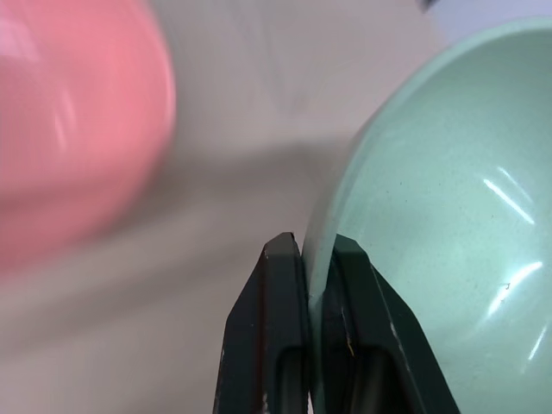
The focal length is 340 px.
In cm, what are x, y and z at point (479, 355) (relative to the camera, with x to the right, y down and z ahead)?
(8.4, 6.0, 13.5)

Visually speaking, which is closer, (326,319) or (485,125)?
(326,319)

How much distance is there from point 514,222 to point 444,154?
47 mm

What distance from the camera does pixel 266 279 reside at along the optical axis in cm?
6.8

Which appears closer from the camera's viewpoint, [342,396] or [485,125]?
[342,396]

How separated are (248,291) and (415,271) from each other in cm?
8.2

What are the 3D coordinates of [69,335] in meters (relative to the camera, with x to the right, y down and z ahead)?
(-0.082, 0.052, 0.136)

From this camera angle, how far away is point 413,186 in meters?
0.12

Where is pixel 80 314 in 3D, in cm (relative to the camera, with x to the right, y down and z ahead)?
(-7.9, 4.5, 14.0)

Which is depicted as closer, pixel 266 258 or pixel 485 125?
pixel 266 258

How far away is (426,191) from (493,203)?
3.5cm

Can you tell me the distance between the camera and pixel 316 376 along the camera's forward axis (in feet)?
0.22

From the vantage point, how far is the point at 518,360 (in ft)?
0.44

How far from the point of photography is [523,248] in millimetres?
137

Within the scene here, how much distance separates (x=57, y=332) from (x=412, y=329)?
13.5 centimetres

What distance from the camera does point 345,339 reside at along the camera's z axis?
2.41 inches

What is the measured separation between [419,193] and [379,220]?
0.062 ft

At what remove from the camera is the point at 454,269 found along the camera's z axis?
0.430 ft

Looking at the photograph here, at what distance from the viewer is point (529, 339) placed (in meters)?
0.14

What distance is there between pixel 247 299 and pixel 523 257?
12.8cm

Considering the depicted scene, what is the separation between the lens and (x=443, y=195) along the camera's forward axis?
0.414ft
